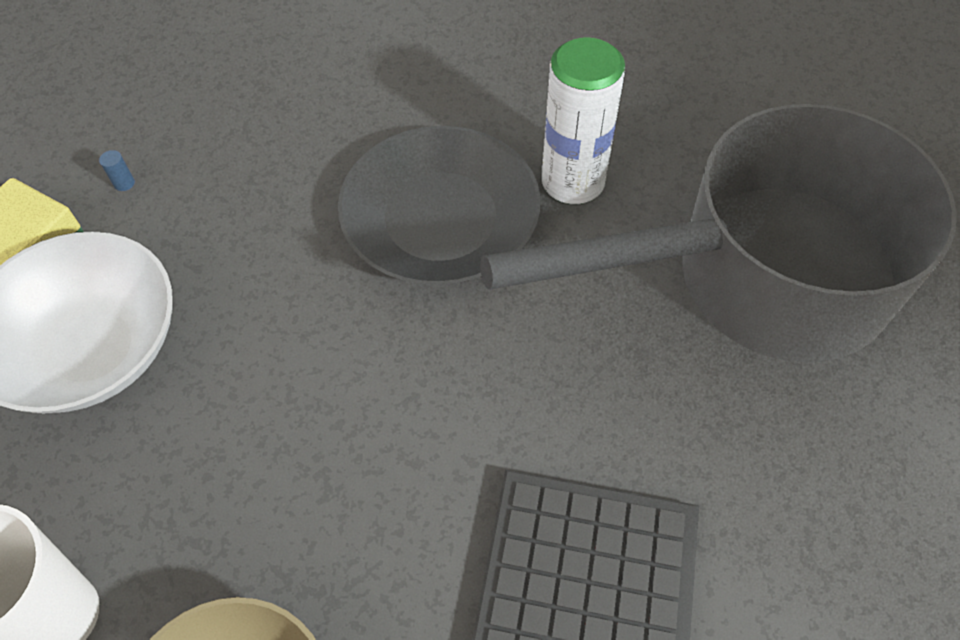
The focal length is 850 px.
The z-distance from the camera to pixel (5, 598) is 52.3 centimetres.
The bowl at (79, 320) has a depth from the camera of 64.9 centimetres.
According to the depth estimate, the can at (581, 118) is 61.8 centimetres from the camera.
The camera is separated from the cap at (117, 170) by 70.0 centimetres.
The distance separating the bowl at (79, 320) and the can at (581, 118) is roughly 40.9 centimetres.
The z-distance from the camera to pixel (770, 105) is 76.3 centimetres.
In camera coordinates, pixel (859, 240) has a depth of 67.9 centimetres.
